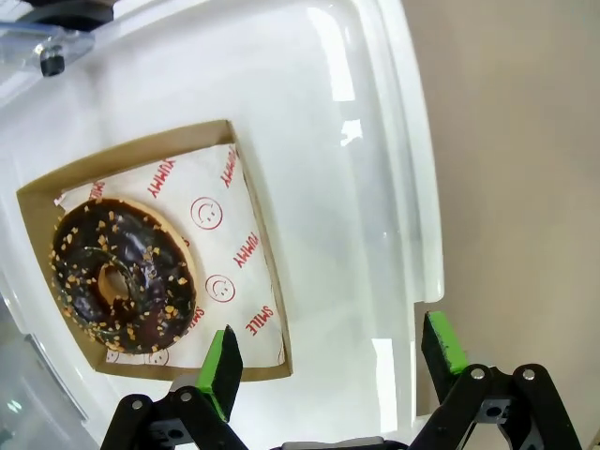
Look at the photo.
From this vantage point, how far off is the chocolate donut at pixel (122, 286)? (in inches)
7 in from the camera.
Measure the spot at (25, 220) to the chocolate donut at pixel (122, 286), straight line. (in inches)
My estimate is 3 in.
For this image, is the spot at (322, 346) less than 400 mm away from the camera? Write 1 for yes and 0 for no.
1
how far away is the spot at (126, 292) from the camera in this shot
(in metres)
Its depth is about 0.17 m.
